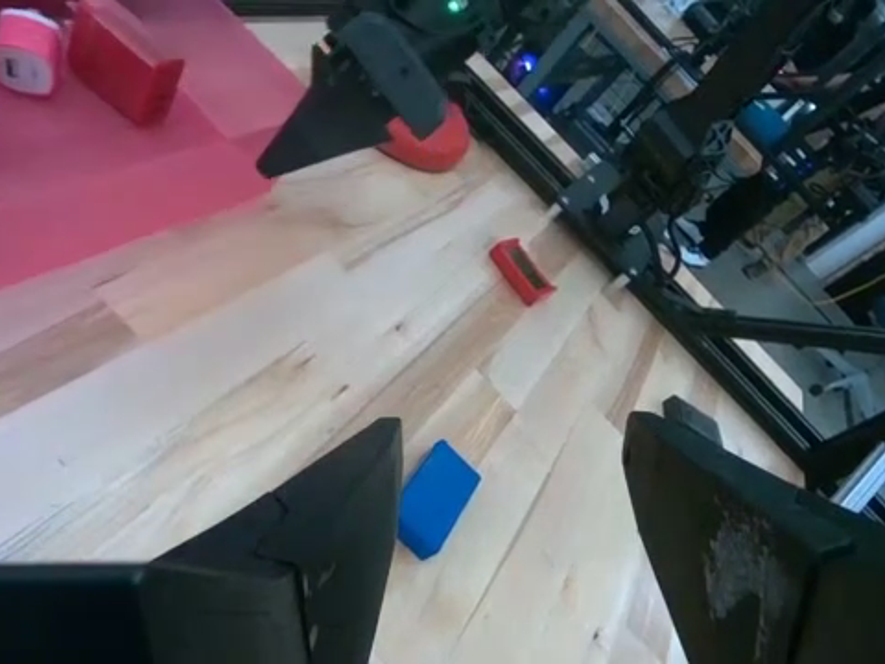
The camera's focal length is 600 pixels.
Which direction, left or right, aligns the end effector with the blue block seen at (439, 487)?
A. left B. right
A.
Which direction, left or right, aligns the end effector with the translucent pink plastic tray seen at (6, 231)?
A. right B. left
B.
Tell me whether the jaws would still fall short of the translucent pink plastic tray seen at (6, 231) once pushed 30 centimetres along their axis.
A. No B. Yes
A.
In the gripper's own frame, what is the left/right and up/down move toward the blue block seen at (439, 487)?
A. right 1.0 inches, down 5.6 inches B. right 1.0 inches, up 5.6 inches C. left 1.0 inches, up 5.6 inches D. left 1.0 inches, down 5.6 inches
D.
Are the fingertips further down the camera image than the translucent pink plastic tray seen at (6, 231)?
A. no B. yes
B.
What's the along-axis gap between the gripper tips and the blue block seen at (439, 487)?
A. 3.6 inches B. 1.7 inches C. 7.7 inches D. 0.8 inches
C.
